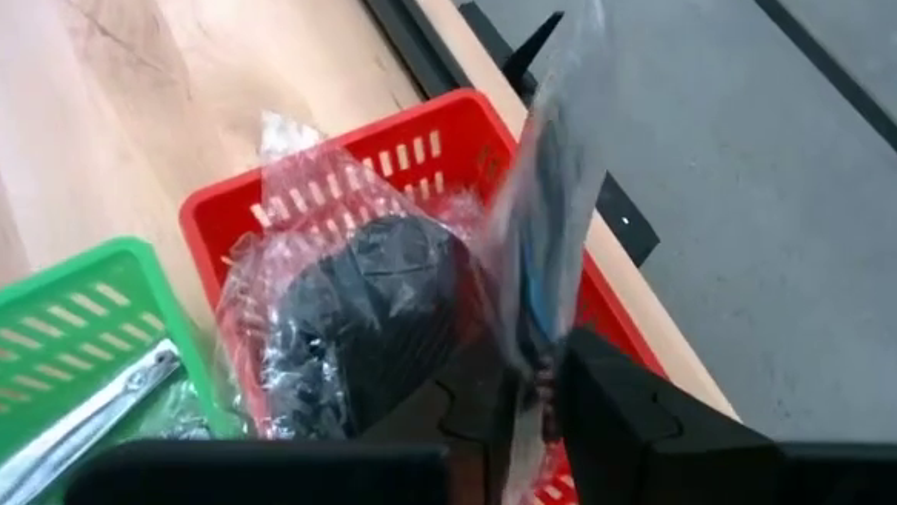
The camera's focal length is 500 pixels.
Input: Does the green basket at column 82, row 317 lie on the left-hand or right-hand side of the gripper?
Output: left
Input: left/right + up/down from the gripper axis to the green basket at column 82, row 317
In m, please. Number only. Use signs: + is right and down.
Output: (-0.145, 0.022)
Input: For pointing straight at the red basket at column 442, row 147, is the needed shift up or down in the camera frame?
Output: up
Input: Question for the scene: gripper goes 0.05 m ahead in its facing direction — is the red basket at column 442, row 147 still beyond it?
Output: Yes.
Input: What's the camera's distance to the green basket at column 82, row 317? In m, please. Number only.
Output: 0.164
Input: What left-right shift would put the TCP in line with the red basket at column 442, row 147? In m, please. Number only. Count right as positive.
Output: -0.028
